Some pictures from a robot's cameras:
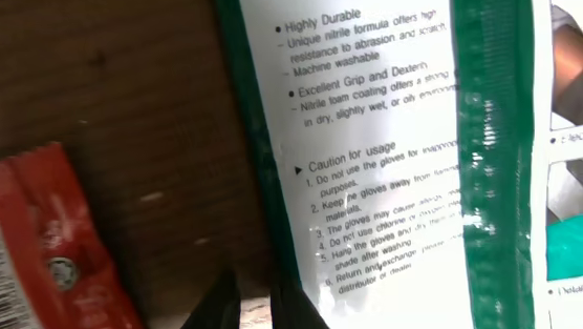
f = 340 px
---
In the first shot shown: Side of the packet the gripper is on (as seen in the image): right
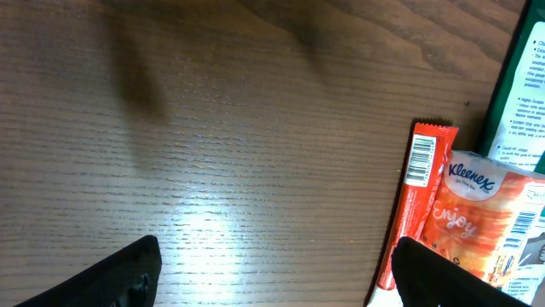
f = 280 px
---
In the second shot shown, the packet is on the right.
